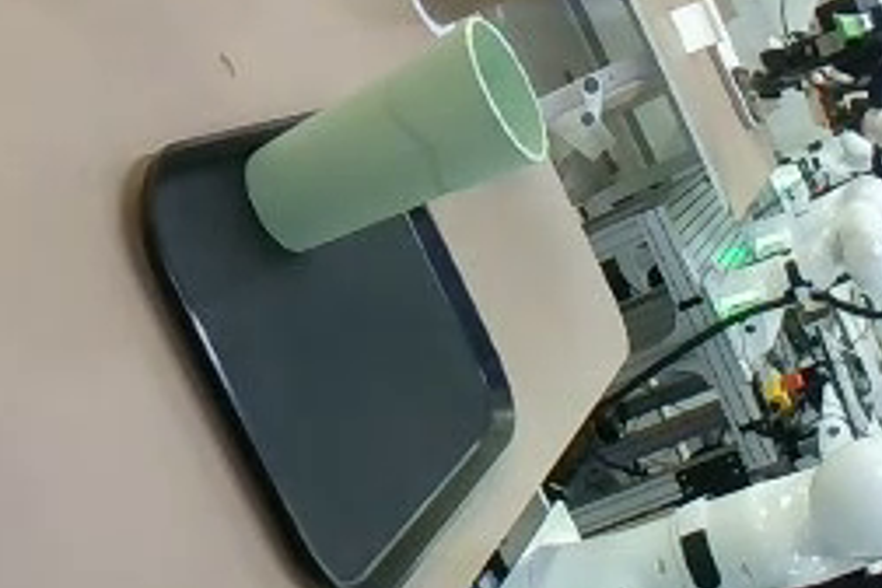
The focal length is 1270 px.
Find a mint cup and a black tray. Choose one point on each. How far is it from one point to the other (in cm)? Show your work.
Mint cup: pixel (453, 120), depth ≈ 64.6 cm
Black tray: pixel (351, 365), depth ≈ 74.2 cm
Gap across the image ≈ 14.5 cm
Depth gap = 74.2 - 64.6 = 9.6 cm
Straight-line distance = sqrt(gap across the image^2 + depth gap^2) = sqrt(14.5^2 + 9.6^2) = 17.4 cm
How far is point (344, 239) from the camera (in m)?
0.795
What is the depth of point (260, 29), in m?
0.803
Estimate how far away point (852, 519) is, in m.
1.089
